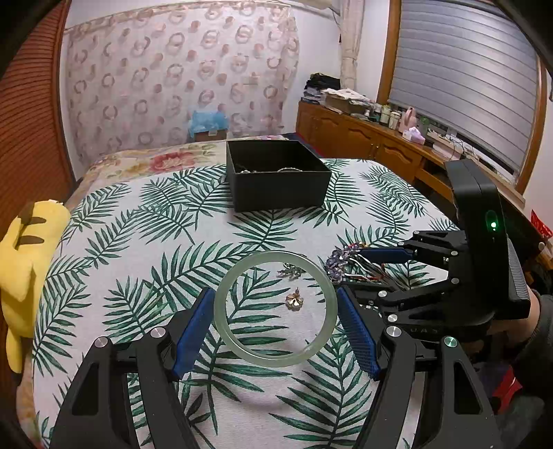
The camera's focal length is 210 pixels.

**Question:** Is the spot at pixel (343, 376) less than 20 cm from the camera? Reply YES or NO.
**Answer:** YES

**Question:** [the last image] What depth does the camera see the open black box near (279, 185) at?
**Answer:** approx. 25.9 cm

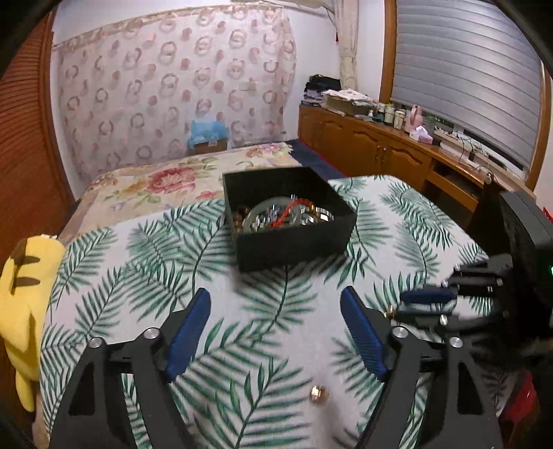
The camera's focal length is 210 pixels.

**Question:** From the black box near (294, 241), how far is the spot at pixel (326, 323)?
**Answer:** approx. 8.4 cm

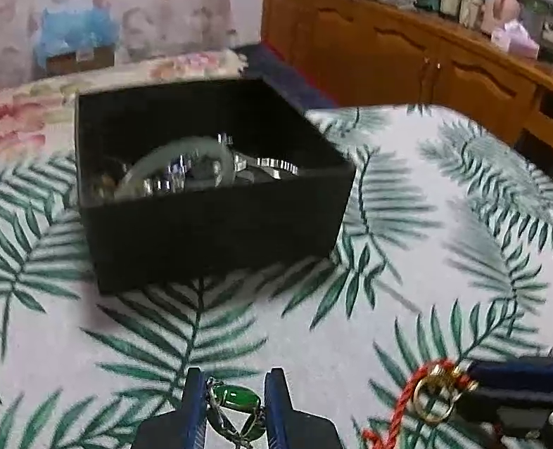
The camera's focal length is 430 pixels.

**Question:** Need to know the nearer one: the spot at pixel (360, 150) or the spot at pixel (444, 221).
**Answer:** the spot at pixel (444, 221)

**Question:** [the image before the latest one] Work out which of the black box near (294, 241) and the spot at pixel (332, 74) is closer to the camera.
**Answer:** the black box near (294, 241)

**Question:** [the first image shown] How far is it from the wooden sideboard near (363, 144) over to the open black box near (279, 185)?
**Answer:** approx. 150.1 cm

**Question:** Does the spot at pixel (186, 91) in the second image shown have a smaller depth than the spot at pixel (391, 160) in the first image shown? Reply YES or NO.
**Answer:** NO

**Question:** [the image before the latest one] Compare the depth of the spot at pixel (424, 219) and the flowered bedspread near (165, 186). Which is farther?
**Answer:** the flowered bedspread near (165, 186)

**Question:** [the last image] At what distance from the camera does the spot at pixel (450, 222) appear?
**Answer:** approx. 28.3 cm

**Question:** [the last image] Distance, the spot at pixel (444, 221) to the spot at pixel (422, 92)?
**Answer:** approx. 133.2 cm

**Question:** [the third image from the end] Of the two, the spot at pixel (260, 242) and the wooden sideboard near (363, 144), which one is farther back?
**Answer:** the wooden sideboard near (363, 144)

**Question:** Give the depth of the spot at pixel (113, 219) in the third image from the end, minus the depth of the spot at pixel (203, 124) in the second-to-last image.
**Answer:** -146.1 cm

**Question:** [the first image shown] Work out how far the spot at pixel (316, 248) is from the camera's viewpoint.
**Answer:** approx. 23.8 cm

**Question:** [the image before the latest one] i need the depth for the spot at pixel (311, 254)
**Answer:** approx. 22.9 cm

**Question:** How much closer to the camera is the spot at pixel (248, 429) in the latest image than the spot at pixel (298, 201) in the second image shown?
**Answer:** 13.1 cm

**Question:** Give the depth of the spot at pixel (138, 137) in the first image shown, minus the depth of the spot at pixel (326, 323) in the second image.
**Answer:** 136.4 cm

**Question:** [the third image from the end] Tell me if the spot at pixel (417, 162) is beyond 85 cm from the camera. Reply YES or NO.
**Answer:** YES

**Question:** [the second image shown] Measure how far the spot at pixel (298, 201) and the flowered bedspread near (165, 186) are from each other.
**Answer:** approx. 91.5 cm

